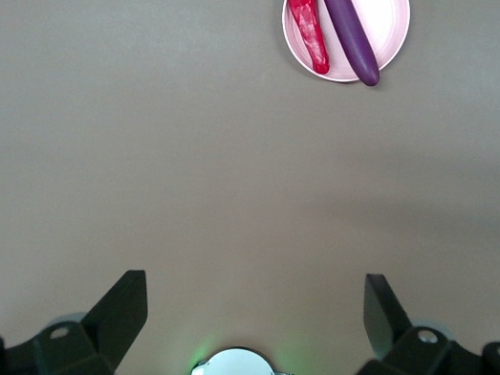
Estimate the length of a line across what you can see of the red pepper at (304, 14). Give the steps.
True size ≈ 3.7 cm
Edges: (294, 17), (318, 12)
Size in pixels = √((318 - 294)² + (17 - 12)²) = 25 px
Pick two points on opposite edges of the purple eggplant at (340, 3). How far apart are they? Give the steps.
True size ≈ 3.6 cm
Edges: (327, 9), (350, 0)
Size in pixels = √((350 - 327)² + (9 - 0)²) = 25 px
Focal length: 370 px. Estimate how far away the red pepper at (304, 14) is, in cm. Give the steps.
Distance from the camera = focal length × true size / size in pixels = 370 × 3.7 / 25 = 54.8 cm
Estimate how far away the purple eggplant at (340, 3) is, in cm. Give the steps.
Distance from the camera = focal length × true size / size in pixels = 370 × 3.6 / 25 = 53.3 cm
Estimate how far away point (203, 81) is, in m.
0.632
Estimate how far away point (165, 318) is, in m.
0.722
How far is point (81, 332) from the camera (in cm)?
10.6
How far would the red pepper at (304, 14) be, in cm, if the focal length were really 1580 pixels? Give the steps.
Distance from the camera = focal length × true size / size in pixels = 1580 × 3.7 / 25 = 233.8 cm
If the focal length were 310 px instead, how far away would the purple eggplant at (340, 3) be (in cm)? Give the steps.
Distance from the camera = focal length × true size / size in pixels = 310 × 3.6 / 25 = 44.6 cm
